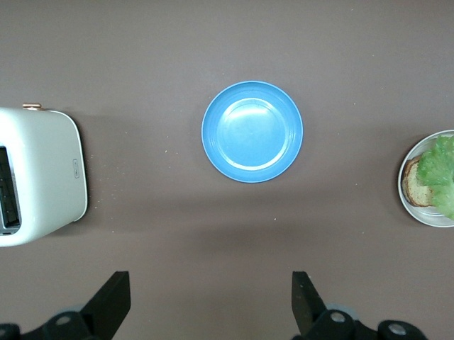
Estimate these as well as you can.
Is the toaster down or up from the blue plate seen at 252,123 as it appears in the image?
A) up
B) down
B
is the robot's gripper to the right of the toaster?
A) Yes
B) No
A
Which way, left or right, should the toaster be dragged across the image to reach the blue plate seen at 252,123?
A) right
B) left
A
